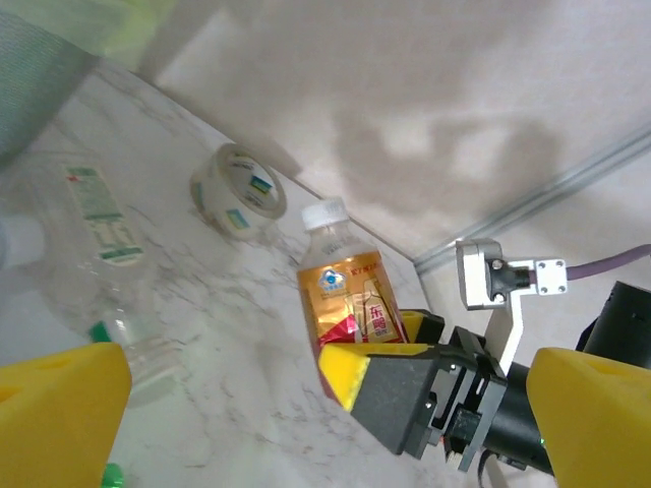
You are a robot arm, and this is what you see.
From where the picture was taken, point [77, 95] is about 15 inches away.
The camera is separated from point [232, 235] by 17 inches.
The range from the camera to point [189, 95] is 20 inches.
Of the two, point [487, 90] and point [351, 34], the farther is point [487, 90].
The straight-line distance between point [543, 230] and point [351, 34] is 21 inches.
Relative to the camera, point [543, 230] sits at a depth of 30 inches.
The distance between the lens and point [222, 121] is 21 inches.
The actual distance between point [77, 95] and point [487, 90] is close to 20 inches.
